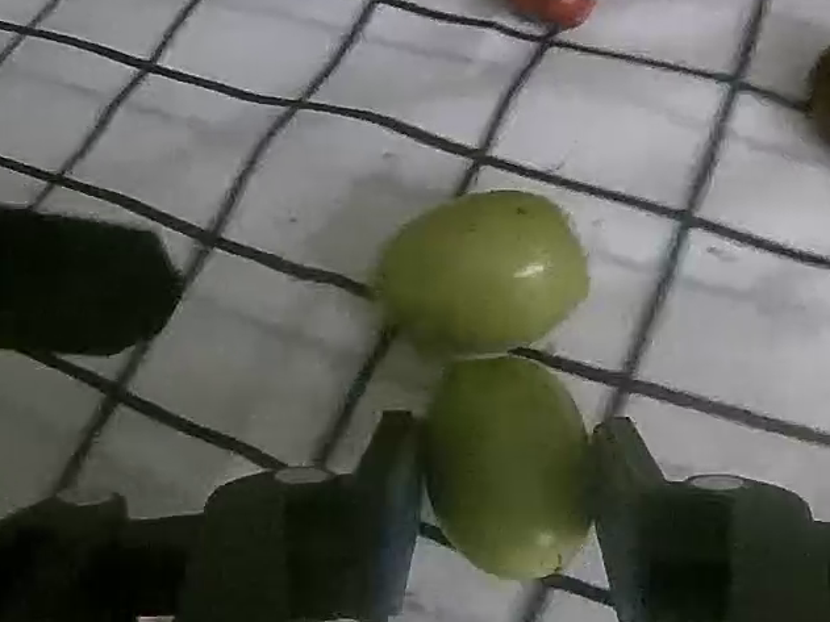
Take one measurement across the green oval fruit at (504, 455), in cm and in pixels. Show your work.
Real span ≈ 3.4 cm
Edges: (503, 355), (507, 579)
Span in the image = √((507 - 503)² + (579 - 355)²) = 224 px
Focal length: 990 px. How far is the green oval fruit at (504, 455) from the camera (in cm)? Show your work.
Distance from the camera = focal length × real span / span in the image = 990 × 3.4 / 224 = 15.0 cm
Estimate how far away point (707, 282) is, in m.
0.19
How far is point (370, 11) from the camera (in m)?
0.25
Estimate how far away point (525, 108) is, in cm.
22.3
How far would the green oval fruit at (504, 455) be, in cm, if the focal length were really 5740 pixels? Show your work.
Distance from the camera = focal length × real span / span in the image = 5740 × 3.4 / 224 = 87.1 cm
